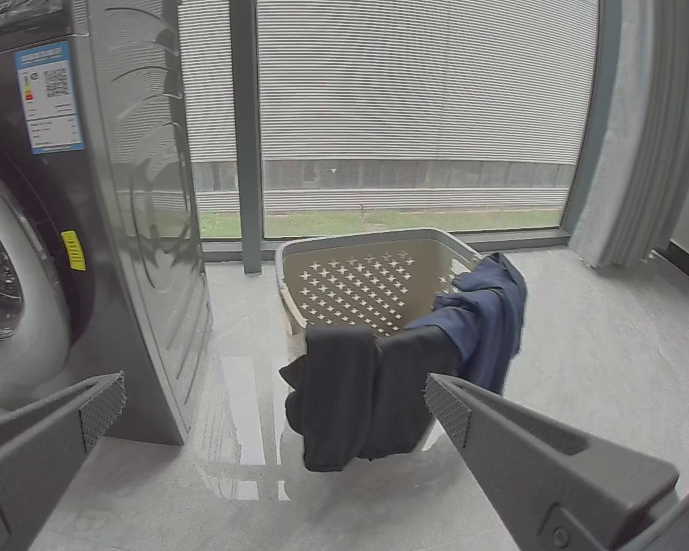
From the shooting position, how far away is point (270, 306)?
3.210 feet

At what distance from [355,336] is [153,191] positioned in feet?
1.14

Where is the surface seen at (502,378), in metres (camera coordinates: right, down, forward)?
(0.278, 0.184, 0.563)

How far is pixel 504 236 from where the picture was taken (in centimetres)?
139.4

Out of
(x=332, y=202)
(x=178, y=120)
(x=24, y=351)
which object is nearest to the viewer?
(x=24, y=351)

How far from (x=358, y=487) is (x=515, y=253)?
1.16 m

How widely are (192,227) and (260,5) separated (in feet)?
2.39

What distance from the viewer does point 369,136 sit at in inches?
42.25

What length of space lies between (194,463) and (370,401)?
38.5 centimetres

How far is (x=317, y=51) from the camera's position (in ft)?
2.85

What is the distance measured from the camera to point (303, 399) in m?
0.46

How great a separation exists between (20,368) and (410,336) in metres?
0.60

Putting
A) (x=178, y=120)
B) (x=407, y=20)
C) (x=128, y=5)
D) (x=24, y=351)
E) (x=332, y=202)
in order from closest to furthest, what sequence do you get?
(x=128, y=5) → (x=24, y=351) → (x=178, y=120) → (x=407, y=20) → (x=332, y=202)

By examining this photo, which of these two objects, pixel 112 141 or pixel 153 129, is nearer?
pixel 112 141

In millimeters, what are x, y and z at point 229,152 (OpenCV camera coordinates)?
(-359, -390, 947)

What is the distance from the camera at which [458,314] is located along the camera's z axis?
51.5 centimetres

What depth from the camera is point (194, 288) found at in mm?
658

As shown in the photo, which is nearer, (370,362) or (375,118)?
(370,362)

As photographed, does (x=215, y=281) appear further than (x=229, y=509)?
Yes

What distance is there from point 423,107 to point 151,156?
3.170 feet

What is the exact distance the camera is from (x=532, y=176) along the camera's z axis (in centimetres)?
132.6

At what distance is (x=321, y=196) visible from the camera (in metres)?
1.16

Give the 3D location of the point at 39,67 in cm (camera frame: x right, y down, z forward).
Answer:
(-27.5, -18.5, 17.4)
